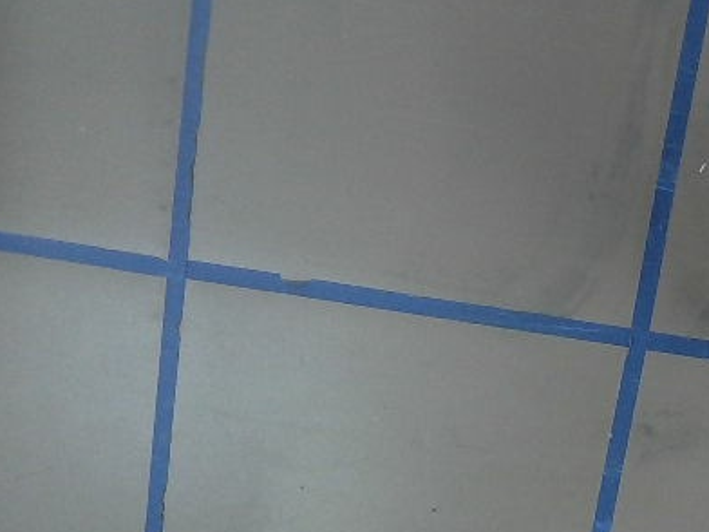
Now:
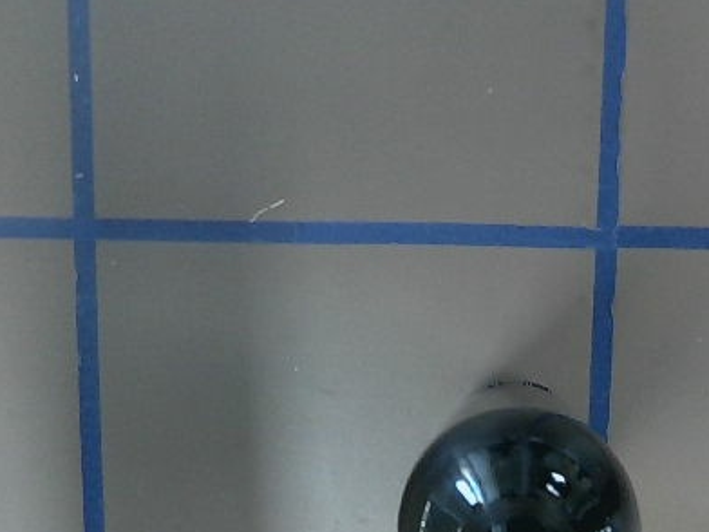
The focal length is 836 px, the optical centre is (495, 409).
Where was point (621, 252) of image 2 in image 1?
[188, 283]
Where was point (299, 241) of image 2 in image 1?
out of view
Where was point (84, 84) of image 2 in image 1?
out of view
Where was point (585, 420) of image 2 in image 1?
[151, 429]
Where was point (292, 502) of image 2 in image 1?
out of view
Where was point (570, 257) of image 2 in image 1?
[146, 282]
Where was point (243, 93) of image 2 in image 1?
out of view
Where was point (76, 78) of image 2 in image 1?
out of view
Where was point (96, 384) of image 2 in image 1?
out of view
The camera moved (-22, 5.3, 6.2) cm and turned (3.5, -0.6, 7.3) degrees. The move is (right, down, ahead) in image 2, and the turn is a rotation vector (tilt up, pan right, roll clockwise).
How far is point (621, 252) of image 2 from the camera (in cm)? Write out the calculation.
In image 1: (188, 283)
Lens distortion: small
Corrected for the turn = (188, 283) rotated by (-3.5, 0.6, -7.3) degrees = (190, 374)
Shift in x = 190 − 621 = -431 px
Pixels from centre = 190 − 495 = -305 px
Depth = (focal length × move right − pixels from centre × move ahead) / shift = (836 × (-22) − (-305) × 6.2) / (-431) = (-18392 − (-1891)) / (-431) = -16501 / (-431) = 38.3 cm
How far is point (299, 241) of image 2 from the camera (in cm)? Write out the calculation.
In image 1: out of view, so can't triangulate
Depth ≈ 38.5 cm
